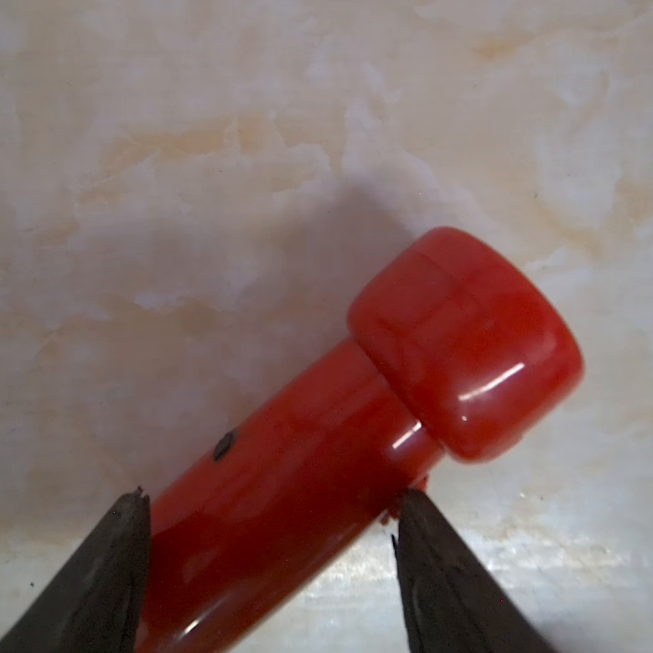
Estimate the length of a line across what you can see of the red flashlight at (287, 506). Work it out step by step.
True span: about 10.3 cm
Endpoints: (135, 648), (529, 282)
Span in the image = sqrt((529 - 135)^2 + (648 - 282)^2) = 538 px
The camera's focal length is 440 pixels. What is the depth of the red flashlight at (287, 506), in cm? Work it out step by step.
Distance = focal length * true span / span in the image = 440 * 10.3 / 538 = 8.4 cm
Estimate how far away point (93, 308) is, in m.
0.129
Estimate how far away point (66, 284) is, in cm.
12.9
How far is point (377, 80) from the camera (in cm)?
12.8
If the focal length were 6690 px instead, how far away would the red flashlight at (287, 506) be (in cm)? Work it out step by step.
Distance = focal length * true span / span in the image = 6690 * 10.3 / 538 = 128.1 cm
